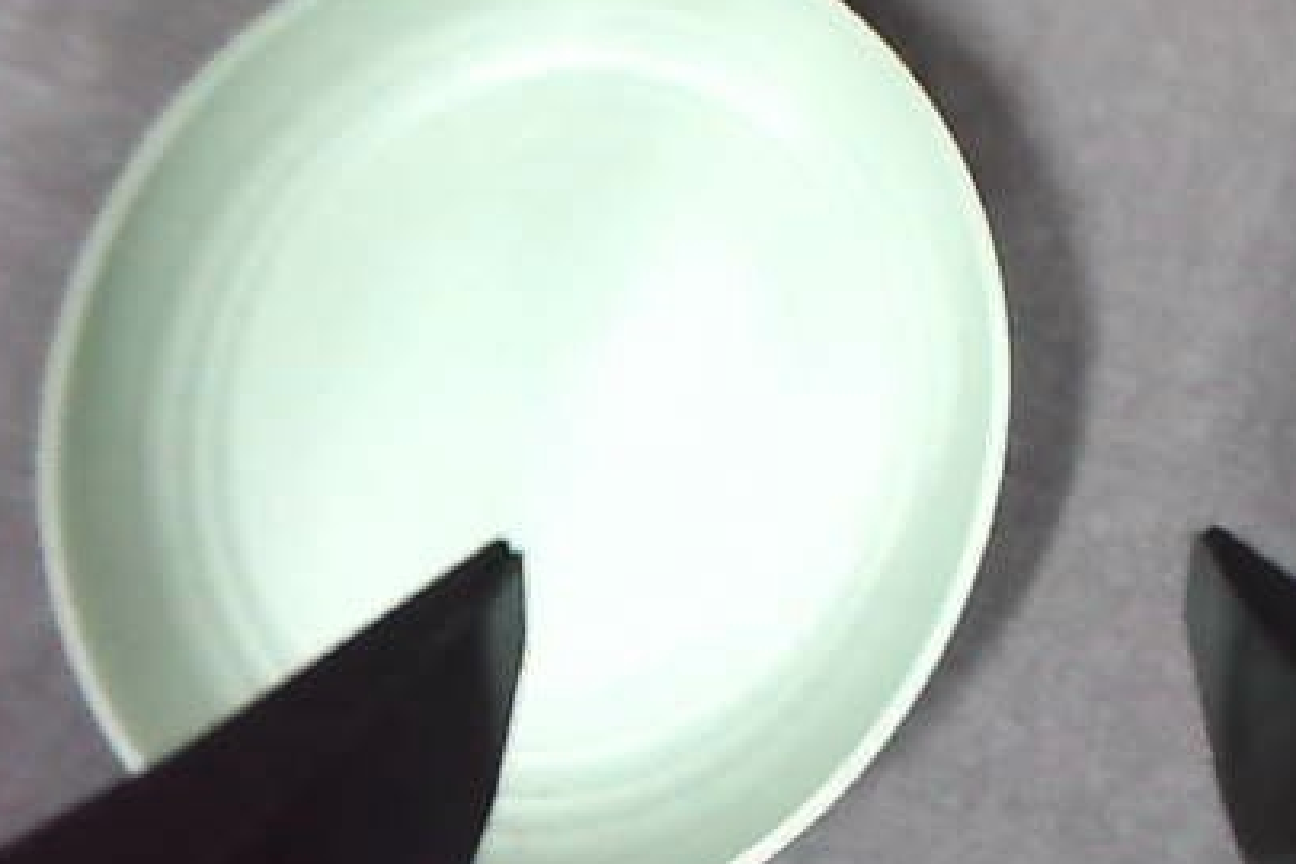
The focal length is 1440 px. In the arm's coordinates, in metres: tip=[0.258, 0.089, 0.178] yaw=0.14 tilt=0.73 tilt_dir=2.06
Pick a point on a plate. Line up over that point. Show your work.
Plate: pixel (523, 417)
Spot straight below the gripper: (1093, 644)
Gap right in the image ≈ -0.113 m
Gap up in the image ≈ 0.044 m
Image right, in the arm's axes = (cos(yaw), sin(yaw)) = (cos(0.14), sin(0.14)) = (0.990, 0.140)
Image up, in the arm's axes = (-sin(yaw), cos(yaw)) = (-0.140, 0.990)
Move = gap right * image right + gap up * image up = -0.113 * (0.990, 0.140) + 0.044 * (-0.140, 0.990) = (-0.118, 0.028) m
Goal = tip + move = (0.258, 0.089) + (-0.118, 0.028) = (0.140, 0.117) m
Length of the move = sqrt((-0.118)^2 + 0.028^2) = 0.121 m
Lined up to begin with (within 0.02 m)? 0.121 >= 0.02, so no
